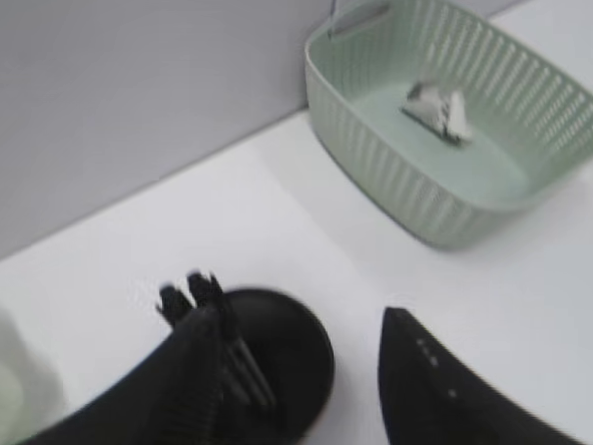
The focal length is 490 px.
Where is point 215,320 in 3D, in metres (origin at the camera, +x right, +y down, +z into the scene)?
(-0.018, 0.022, 0.111)

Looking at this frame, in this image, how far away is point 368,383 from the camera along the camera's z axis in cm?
33.0

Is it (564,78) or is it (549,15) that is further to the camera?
(549,15)

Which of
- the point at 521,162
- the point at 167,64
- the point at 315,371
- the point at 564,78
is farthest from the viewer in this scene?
the point at 521,162

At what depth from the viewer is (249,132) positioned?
43.8cm

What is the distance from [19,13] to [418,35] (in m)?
0.326

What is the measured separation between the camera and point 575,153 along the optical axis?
14.38 inches

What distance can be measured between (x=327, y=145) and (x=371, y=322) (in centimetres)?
15.6

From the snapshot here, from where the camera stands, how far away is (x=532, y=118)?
15.68 inches

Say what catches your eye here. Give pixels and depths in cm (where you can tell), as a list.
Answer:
- pen holder (268, 369): 24.7 cm
- basket (368, 119)
- waste paper (438, 108): 43.6 cm

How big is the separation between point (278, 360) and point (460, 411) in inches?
7.13

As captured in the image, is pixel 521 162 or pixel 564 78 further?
pixel 521 162

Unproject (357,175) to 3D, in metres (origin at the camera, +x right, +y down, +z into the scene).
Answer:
(0.049, -0.038, 0.396)

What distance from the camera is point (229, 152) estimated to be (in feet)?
1.402

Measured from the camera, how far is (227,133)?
42.1cm

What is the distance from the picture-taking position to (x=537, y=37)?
1.720 feet

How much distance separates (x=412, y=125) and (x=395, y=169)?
5.28 inches

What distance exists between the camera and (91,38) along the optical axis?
284 millimetres
